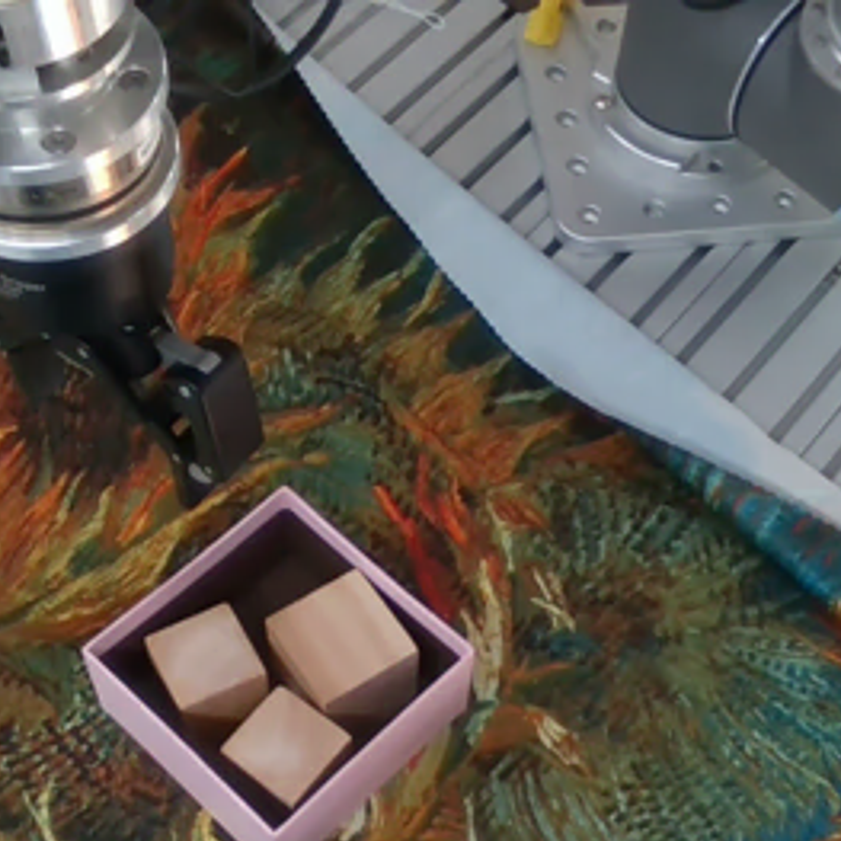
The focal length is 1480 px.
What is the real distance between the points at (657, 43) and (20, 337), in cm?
53.6
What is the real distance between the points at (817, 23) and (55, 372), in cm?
49.2
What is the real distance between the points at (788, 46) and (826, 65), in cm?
5.6
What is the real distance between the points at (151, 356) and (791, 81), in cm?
51.5
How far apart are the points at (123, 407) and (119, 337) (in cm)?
3.6
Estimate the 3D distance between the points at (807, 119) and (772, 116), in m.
0.030
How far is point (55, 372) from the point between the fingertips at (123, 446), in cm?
4.6
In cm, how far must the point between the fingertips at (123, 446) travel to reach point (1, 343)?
6.7
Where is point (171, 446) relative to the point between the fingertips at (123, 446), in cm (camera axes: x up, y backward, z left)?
-0.6, 6.3, -3.1
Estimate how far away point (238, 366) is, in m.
0.548
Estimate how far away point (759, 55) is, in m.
0.895
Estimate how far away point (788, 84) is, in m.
0.886
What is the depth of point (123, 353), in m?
0.552
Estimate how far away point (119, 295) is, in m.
0.520
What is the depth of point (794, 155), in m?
0.903
